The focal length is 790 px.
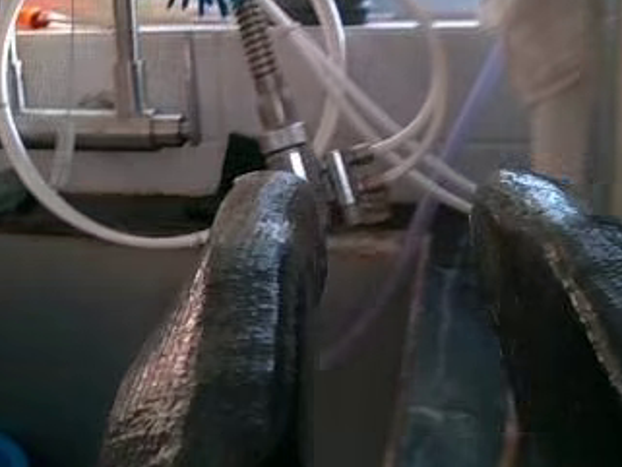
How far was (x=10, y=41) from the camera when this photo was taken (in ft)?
1.80

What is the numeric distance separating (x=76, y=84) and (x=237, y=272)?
55.3cm

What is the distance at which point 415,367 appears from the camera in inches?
13.97

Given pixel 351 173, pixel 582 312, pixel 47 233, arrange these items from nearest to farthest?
pixel 582 312, pixel 351 173, pixel 47 233

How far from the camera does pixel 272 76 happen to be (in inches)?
14.70

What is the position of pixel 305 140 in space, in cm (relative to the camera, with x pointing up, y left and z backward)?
(4.6, 0.3, -37.5)

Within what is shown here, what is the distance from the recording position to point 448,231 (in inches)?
19.42

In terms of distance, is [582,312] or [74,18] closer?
[582,312]

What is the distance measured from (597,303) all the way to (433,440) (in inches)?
9.65

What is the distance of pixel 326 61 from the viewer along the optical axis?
0.47 metres

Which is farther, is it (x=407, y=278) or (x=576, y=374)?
(x=407, y=278)

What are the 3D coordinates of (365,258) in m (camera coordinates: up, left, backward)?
(-0.015, -0.035, -0.508)

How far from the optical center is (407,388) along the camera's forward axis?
1.112 ft

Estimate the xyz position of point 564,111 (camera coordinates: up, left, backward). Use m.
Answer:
(0.061, -0.126, -0.382)

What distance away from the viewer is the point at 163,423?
0.06m

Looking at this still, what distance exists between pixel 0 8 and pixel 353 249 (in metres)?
0.30

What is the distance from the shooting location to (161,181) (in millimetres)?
588

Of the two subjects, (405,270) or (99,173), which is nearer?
(405,270)

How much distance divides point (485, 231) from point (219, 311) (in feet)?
0.14

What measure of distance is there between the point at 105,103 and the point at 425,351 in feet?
1.08

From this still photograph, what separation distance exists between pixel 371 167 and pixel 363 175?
0.01 meters

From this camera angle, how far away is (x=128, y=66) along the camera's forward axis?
529mm

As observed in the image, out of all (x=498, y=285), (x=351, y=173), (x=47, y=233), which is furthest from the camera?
(x=47, y=233)
